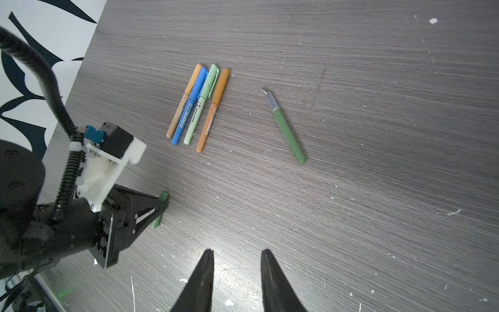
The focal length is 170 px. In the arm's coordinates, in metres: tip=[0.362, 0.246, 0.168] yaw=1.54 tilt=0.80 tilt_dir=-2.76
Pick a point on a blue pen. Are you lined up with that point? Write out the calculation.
Blue pen: at (203, 73)
Spot straight below the gripper: (279, 226)
Gap right in the image: about -0.115 m
Gap up in the image: about 0.240 m
Image right, in the arm's axes = (cos(yaw), sin(yaw)) = (cos(1.54), sin(1.54)) = (0.031, 1.000)
Image up, in the arm's axes = (-sin(yaw), cos(yaw)) = (-1.000, 0.031)
Move = gap right * image right + gap up * image up = -0.115 * (0.031, 1.000) + 0.240 * (-1.000, 0.031) = (-0.244, -0.108) m
Target = tip + move = (0.362, 0.246) + (-0.244, -0.108) = (0.118, 0.138) m
Distance to move = sqrt((-0.244)^2 + (-0.108)^2) = 0.267 m
Lined up (within 0.02 m)? 0.267 >= 0.02, so no
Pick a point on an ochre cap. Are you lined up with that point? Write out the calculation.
Ochre cap: at (224, 76)
Spot straight below the gripper: (279, 226)
Gap right in the image: about -0.075 m
Gap up in the image: about 0.223 m
Image right, in the arm's axes = (cos(yaw), sin(yaw)) = (cos(1.54), sin(1.54)) = (0.031, 1.000)
Image up, in the arm's axes = (-sin(yaw), cos(yaw)) = (-1.000, 0.031)
Move = gap right * image right + gap up * image up = -0.075 * (0.031, 1.000) + 0.223 * (-1.000, 0.031) = (-0.225, -0.068) m
Target = tip + move = (0.362, 0.246) + (-0.225, -0.068) = (0.137, 0.178) m
Distance to move = sqrt((-0.225)^2 + (-0.068)^2) = 0.235 m
Lined up (within 0.02 m)? 0.235 >= 0.02, so no
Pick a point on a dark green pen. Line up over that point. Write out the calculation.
Dark green pen: at (276, 111)
Spot straight below the gripper: (279, 226)
Gap right in the image: about 0.007 m
Gap up in the image: about 0.148 m
Image right, in the arm's axes = (cos(yaw), sin(yaw)) = (cos(1.54), sin(1.54)) = (0.031, 1.000)
Image up, in the arm's axes = (-sin(yaw), cos(yaw)) = (-1.000, 0.031)
Move = gap right * image right + gap up * image up = 0.007 * (0.031, 1.000) + 0.148 * (-1.000, 0.031) = (-0.148, 0.012) m
Target = tip + move = (0.362, 0.246) + (-0.148, 0.012) = (0.214, 0.258) m
Distance to move = sqrt((-0.148)^2 + 0.012^2) = 0.148 m
Lined up before moving (within 0.02 m)? 0.148 >= 0.02, so no
